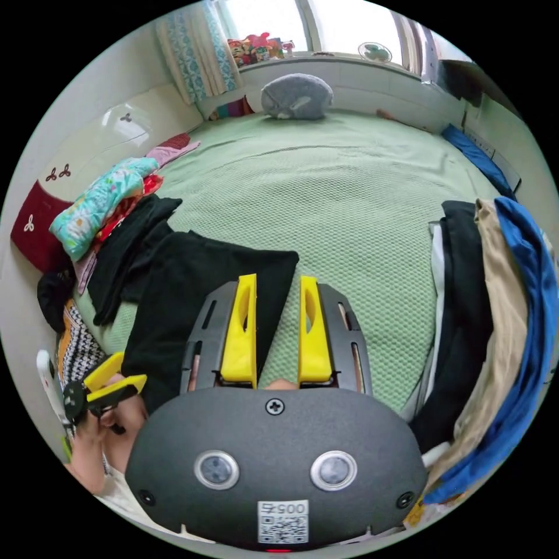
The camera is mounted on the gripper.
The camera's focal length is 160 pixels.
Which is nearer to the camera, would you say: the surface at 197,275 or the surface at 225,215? The surface at 197,275
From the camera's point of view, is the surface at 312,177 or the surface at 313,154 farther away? The surface at 313,154
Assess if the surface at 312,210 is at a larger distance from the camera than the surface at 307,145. No
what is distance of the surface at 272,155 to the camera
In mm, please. 384 millimeters
